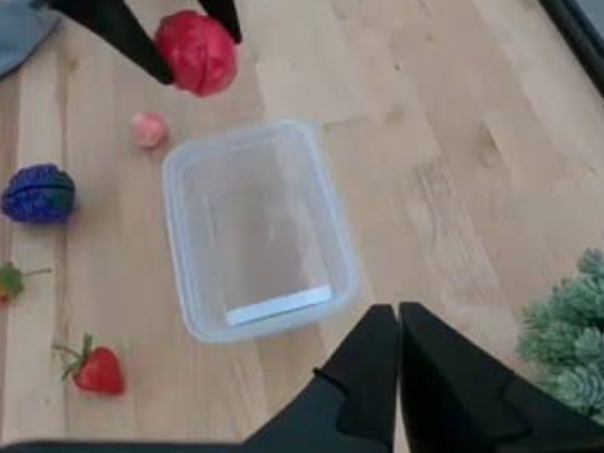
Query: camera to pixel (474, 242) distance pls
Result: Pixel (474, 242) sits about 43.1 cm away.
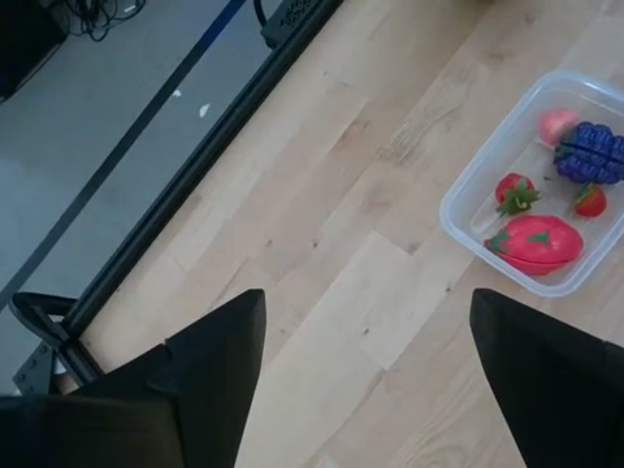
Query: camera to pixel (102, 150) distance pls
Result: Pixel (102, 150) sits about 181.1 cm away.
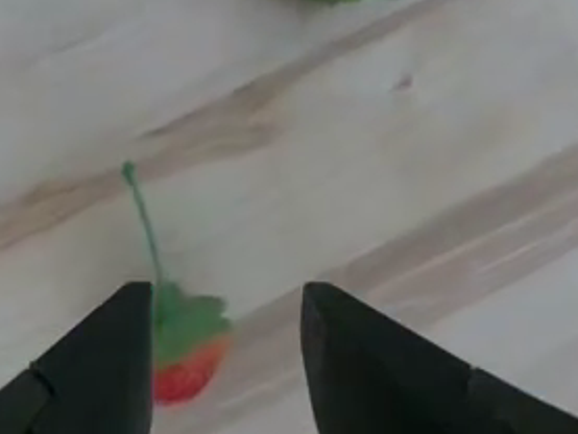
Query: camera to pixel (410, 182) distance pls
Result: Pixel (410, 182) sits about 16.5 cm away.
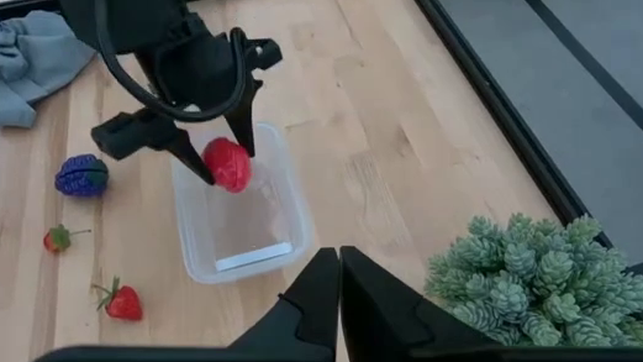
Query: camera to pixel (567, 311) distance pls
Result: Pixel (567, 311) sits about 25.9 cm away.
